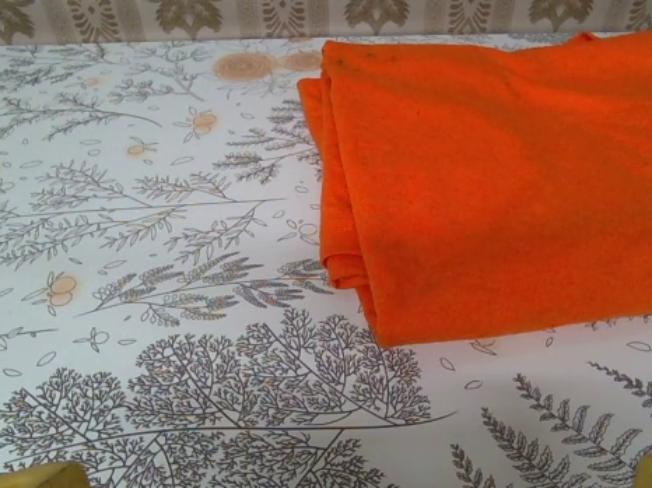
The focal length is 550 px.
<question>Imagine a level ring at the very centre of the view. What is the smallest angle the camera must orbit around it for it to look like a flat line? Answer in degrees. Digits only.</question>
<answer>44</answer>
